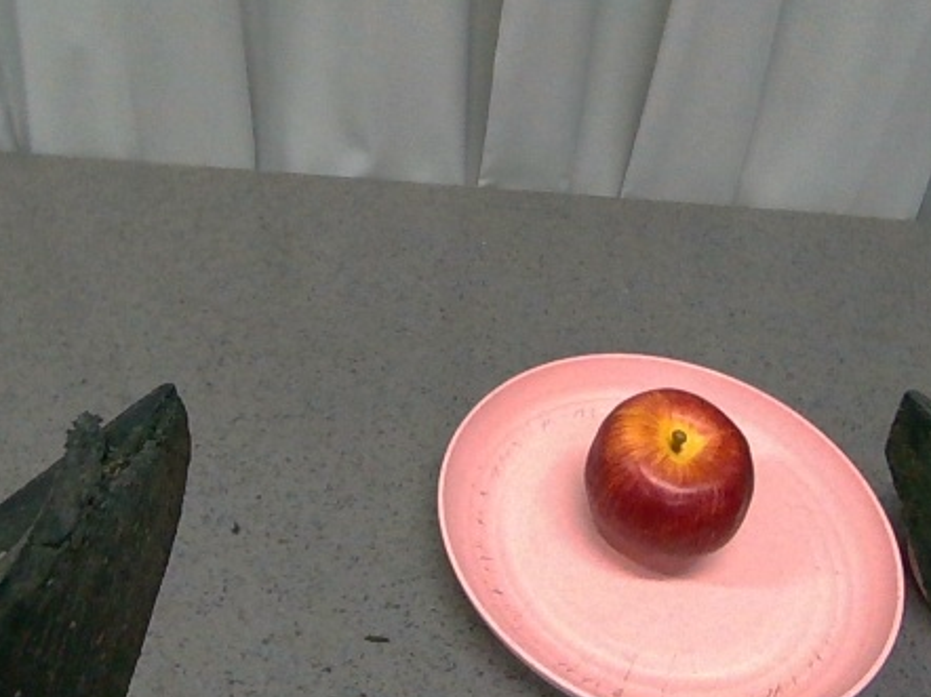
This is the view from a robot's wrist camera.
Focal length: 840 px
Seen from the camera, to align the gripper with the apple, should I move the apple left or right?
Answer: left
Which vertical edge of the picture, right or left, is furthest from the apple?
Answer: left
